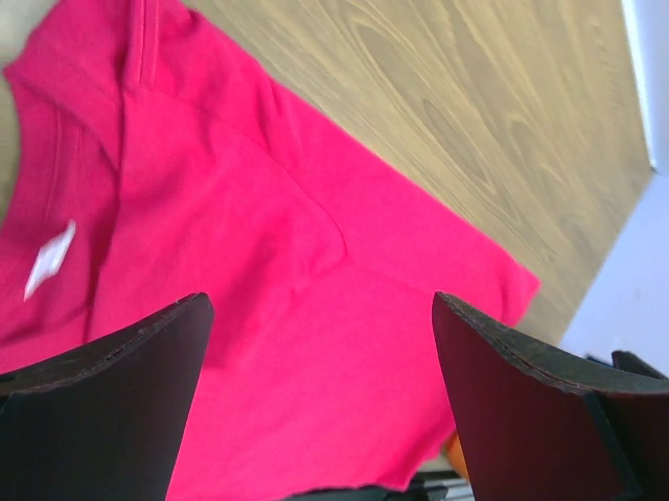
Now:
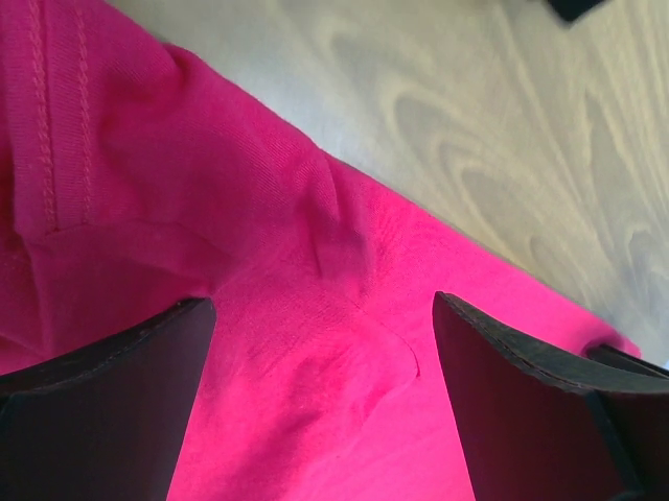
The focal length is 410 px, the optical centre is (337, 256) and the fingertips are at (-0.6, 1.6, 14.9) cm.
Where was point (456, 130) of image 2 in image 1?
out of view
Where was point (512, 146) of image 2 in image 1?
[391, 15]
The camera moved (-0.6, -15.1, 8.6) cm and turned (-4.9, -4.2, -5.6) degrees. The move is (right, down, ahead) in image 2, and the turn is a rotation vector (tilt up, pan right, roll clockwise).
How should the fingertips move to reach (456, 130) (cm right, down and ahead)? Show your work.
Match in image 1: out of view, so can't triangulate
Depth ~ 17.9 cm
Right of the camera = (x - centre x) * depth / focal length = (456 - 337) * 17.9 / 410 = 5.2 cm
Down from the camera = (y - centre y) * depth / focal length = (130 - 256) * 17.9 / 410 = -5.5 cm
From the fingertips = (right, down, depth) - fingertips = (5.2, -5.5, 17.9) - (-0.6, 1.6, 14.9) = (5.8, -7.1, 3.0) cm
Would the fingertips close on that exact spot? no
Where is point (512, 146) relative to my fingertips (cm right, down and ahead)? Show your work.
Match in image 1: (391, 15)
Lens distortion: small
Corrected for the turn = (391, 15) rotated by (4.9, 4.2, 5.6) degrees = (453, -30)
Disparity in y = -30 - 146 = -176 px
Pixels from centre = -30 - 256 = -286 px
Depth = (focal length * move down - pixels from centre * move ahead) / disparity = (410 * (-15.1) - (-286) * 8.6) / (-176) = (-6191 - (-2459.6)) / (-176) = -3731.4 / (-176) = 21.2 cm
Right of the camera = (x - centre x) * depth / focal length = (512 - 337) * 21.2 / 410 = 9.0 cm
Down from the camera = (y - centre y) * depth / focal length = (146 - 256) * 21.2 / 410 = -5.7 cm
From the fingertips = (right, down, depth) - fingertips = (9.0, -5.7, 21.2) - (-0.6, 1.6, 14.9) = (9.6, -7.3, 6.3) cm
Would the fingertips close on that exact spot? no
